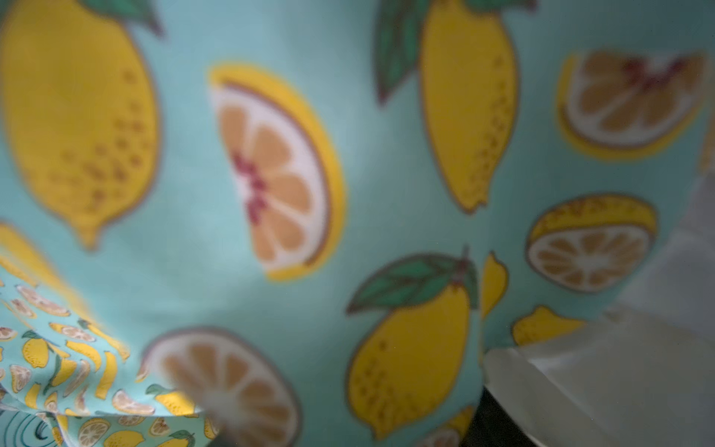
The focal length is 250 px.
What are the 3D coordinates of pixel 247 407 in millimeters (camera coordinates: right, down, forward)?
(-26, 40, 57)

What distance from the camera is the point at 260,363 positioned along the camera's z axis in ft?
0.181

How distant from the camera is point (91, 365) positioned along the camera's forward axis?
0.176 m

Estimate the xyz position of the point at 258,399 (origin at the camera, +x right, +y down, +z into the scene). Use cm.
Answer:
(-2.3, 3.8, 5.7)

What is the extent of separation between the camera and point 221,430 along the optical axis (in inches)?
2.60

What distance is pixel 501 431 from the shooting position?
0.239 ft

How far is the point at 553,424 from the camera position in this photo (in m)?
0.095

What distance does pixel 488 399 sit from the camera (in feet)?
0.263

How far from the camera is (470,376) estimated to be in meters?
0.064

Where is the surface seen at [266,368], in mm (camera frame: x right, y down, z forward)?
(-21, 30, 56)

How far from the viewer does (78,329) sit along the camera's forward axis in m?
0.159

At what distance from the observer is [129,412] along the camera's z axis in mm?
187
